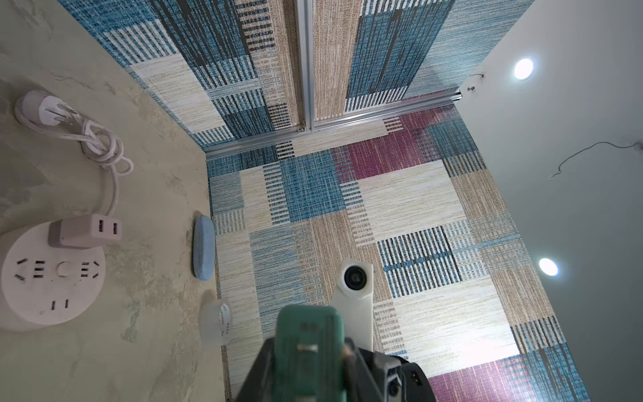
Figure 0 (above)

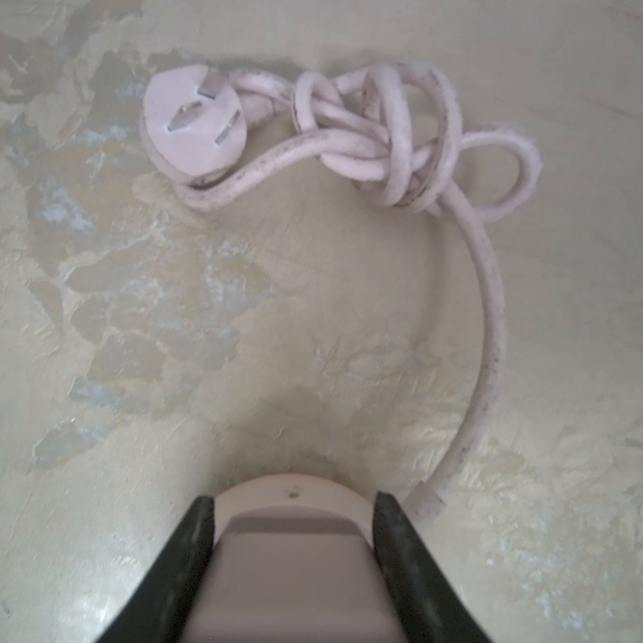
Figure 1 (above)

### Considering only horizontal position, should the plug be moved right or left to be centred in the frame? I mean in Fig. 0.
Right

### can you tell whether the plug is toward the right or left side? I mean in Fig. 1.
Left

